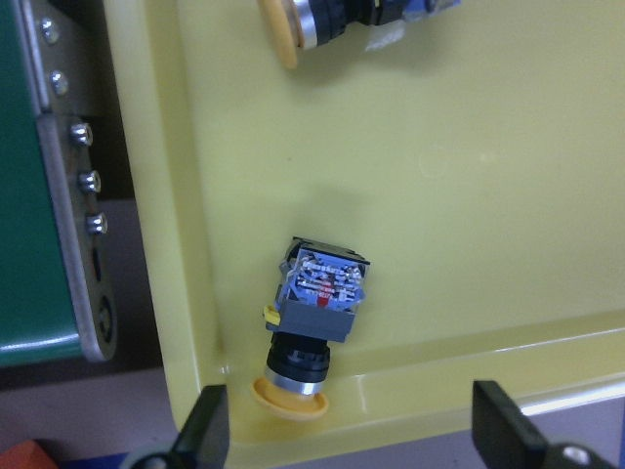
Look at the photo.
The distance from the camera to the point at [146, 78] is 173 millimeters.
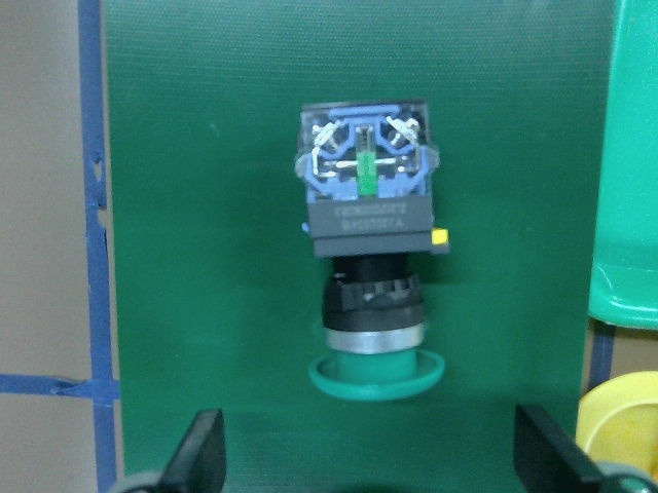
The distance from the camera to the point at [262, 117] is 144 millimeters.
